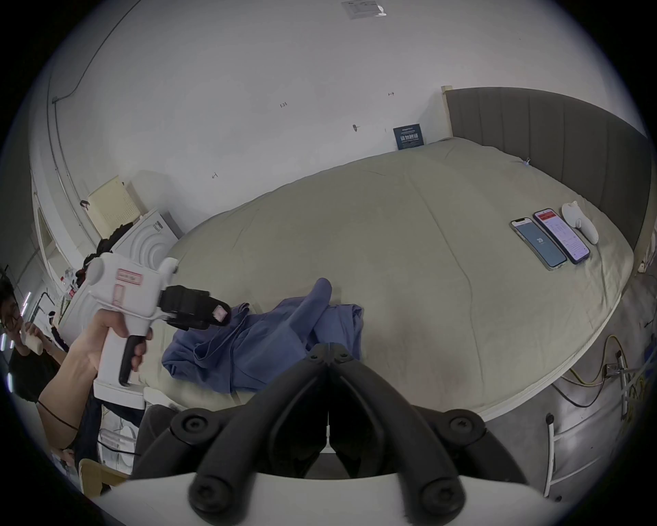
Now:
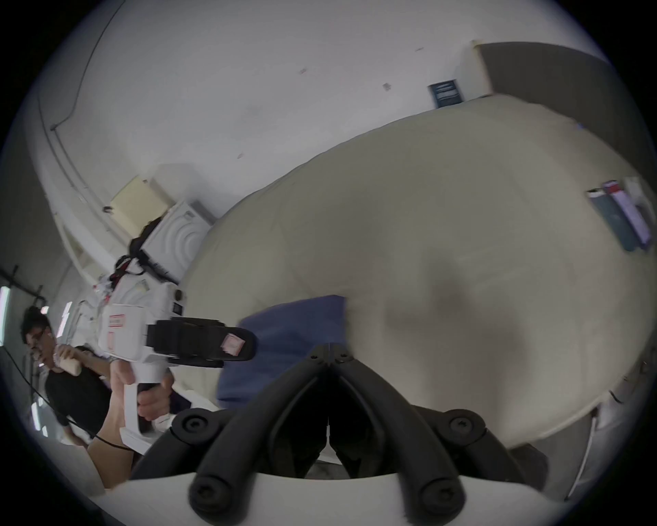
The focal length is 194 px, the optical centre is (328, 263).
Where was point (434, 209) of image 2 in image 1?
[357, 237]
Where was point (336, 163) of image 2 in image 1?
[295, 194]
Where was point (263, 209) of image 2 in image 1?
[228, 229]
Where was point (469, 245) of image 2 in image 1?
[377, 263]
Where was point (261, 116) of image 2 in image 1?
[238, 142]
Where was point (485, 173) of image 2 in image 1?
[409, 209]
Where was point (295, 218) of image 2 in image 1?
[253, 240]
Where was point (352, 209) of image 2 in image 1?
[298, 235]
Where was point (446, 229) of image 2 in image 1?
[362, 252]
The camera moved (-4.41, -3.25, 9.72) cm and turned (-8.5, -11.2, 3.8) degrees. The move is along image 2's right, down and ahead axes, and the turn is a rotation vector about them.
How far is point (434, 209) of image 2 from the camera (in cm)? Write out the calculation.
Same point in image 1: (357, 237)
Lens distortion: too large to triangulate
Depth ~ 30.0 cm
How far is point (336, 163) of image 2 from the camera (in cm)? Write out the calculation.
Same point in image 1: (295, 194)
Lens distortion: too large to triangulate
Depth ~ 71.7 cm
